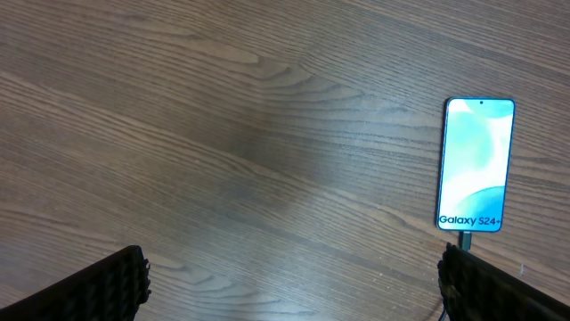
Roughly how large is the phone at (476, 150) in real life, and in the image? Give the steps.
Physical span ≈ 15.8 cm
Endpoints: (470, 231), (481, 97)
Apparent span = √((481 - 470)² + (231 - 97)²) = 134 px
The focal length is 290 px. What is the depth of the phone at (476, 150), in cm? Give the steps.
Distance = focal length × physical span / apparent span = 290 × 15.8 / 134 = 34.2 cm
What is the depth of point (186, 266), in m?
0.38
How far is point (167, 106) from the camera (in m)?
0.36
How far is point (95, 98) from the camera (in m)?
0.36
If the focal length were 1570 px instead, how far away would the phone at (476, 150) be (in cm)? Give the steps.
Distance = focal length × physical span / apparent span = 1570 × 15.8 / 134 = 185.1 cm
